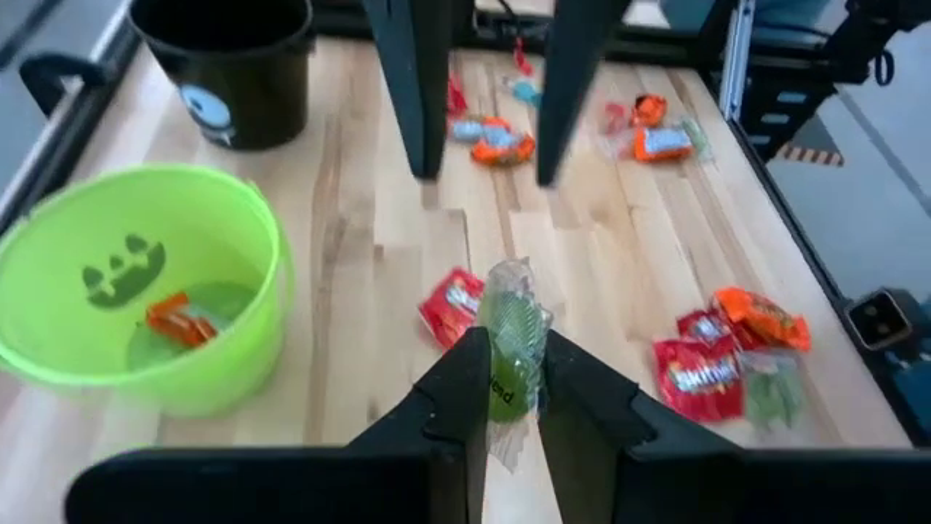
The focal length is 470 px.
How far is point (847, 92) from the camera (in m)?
2.45
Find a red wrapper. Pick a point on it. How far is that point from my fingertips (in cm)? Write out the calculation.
Where the fingertips would meet: at (513, 348), depth ≈ 11.0 cm
Red wrapper: at (700, 373), depth ≈ 38.5 cm
Forward = object depth − fingertip depth = 38.5 − 11.0 = 27.5 cm
Right of the fingertips ≈ 17.9 cm
Down from the fingertips ≈ 6.9 cm
Straight-line distance = √(forward² + right² + down²) = √(27.5² + 17.9² + 6.9²) = 33.5 cm
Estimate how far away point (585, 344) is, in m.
0.40
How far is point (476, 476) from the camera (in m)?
0.07
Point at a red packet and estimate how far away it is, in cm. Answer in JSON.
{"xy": [451, 306], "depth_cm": 39.7}
